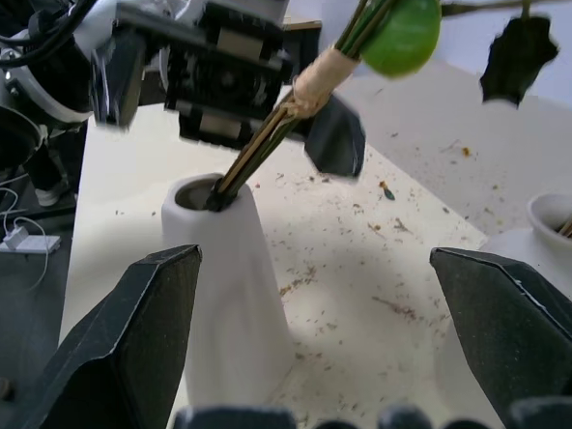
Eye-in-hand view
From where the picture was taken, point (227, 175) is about seventeen centimetres away.
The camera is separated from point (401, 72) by eleven centimetres.
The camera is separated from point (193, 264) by ten centimetres.
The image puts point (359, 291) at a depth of thirty-two centimetres.
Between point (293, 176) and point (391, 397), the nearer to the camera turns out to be point (391, 397).
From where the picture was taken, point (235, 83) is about seventeen centimetres away.
